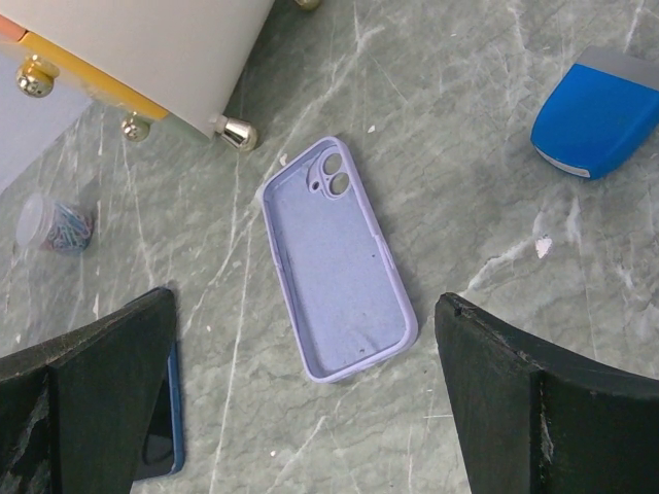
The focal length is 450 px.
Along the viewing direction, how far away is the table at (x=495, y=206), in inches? 9.4in
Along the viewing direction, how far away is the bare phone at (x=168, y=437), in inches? 13.0in
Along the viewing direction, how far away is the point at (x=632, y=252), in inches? 7.8in
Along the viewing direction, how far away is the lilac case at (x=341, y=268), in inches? 11.1in
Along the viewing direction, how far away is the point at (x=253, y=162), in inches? 14.1in
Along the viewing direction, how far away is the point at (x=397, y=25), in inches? 12.0in
